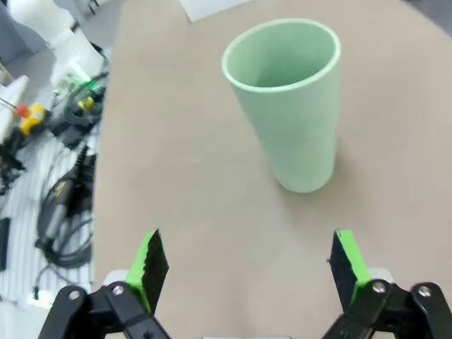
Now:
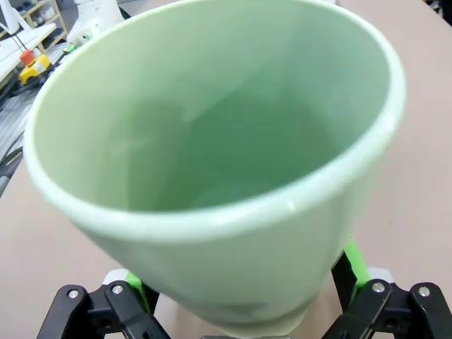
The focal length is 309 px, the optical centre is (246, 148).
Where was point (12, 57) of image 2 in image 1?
[2, 116]
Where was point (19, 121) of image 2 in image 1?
[39, 165]
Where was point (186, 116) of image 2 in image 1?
[259, 76]
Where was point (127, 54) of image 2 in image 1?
[238, 55]
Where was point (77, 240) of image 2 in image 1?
[184, 190]
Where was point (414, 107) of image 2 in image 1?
[353, 43]
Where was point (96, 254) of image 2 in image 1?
[203, 191]
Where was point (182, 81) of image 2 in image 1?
[255, 61]
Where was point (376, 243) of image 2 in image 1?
[358, 121]
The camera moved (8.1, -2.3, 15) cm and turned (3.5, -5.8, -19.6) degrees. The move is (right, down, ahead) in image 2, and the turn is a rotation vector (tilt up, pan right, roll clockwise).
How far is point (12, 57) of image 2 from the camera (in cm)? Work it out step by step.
Match in image 1: (2, 116)
Lens distortion: too large to triangulate
Estimated depth ≈ 79.4 cm
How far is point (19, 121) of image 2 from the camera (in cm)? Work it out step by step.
Match in image 1: (39, 165)
Lens distortion: too large to triangulate
Estimated depth ≈ 61.8 cm
